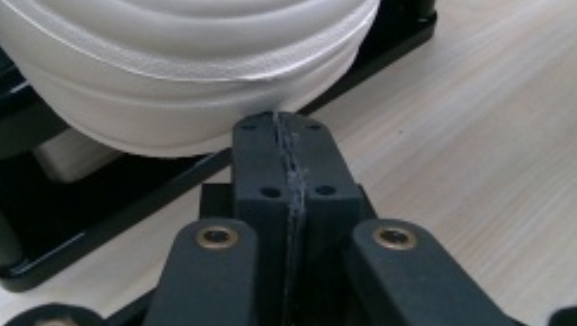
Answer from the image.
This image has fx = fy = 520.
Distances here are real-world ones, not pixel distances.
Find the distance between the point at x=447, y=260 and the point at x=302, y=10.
~1.9 inches
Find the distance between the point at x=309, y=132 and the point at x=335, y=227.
~1.0 inches
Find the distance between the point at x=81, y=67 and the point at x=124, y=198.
~5.6 inches
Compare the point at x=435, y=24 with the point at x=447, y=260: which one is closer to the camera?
the point at x=447, y=260
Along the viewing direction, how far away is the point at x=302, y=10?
~3.6 inches
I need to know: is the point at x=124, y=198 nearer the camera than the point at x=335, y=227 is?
no
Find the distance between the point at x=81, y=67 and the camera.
~3.5 inches
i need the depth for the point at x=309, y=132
~3.9 inches
